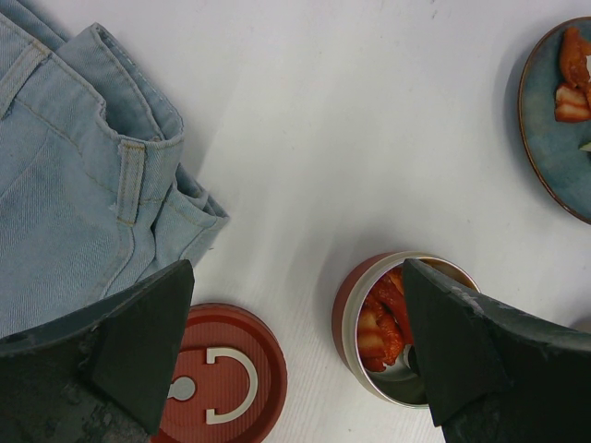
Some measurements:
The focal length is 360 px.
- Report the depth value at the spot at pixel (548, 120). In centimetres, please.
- approx. 35.3cm
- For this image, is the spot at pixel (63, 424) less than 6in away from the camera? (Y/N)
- Y
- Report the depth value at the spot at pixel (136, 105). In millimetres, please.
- approx. 251mm
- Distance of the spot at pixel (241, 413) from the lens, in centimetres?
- approx. 26.3cm
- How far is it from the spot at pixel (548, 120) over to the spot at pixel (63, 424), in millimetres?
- approx. 429mm
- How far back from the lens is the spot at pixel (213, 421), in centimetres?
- approx. 25.8cm
